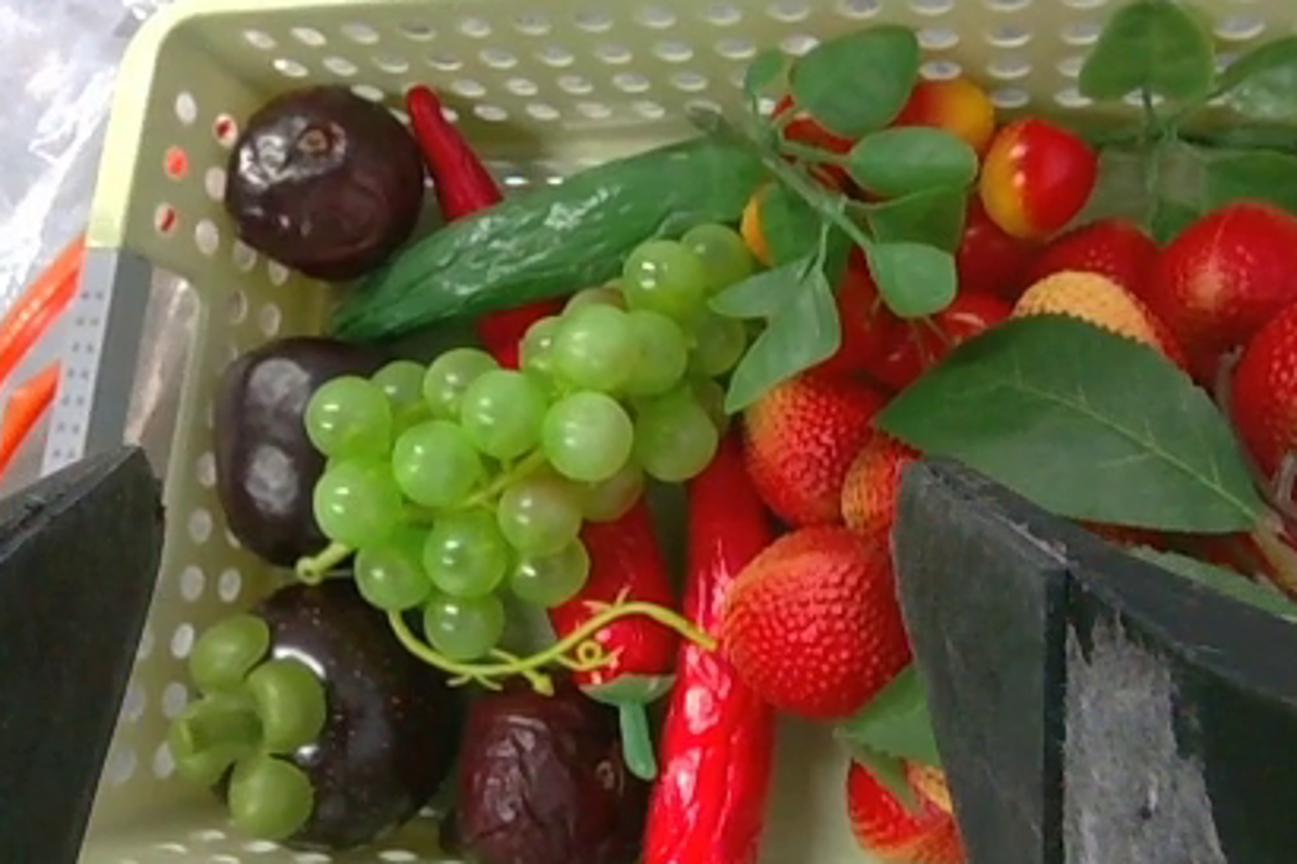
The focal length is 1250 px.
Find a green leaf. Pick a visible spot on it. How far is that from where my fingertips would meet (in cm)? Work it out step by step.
Where the fingertips would meet: at (545, 467), depth ≈ 14.9 cm
Green leaf: at (1058, 406), depth ≈ 21.1 cm
Ahead = object depth − fingertip depth = 21.1 − 14.9 = 6.2 cm
Right of the fingertips ≈ 8.6 cm
Down from the fingertips ≈ -0.3 cm
Distance = √(ahead² + right² + down²) = √(6.2² + 8.6² + (-0.3)²) = 10.6 cm
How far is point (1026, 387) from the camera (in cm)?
21.7
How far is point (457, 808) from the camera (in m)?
0.281
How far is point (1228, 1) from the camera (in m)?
0.238
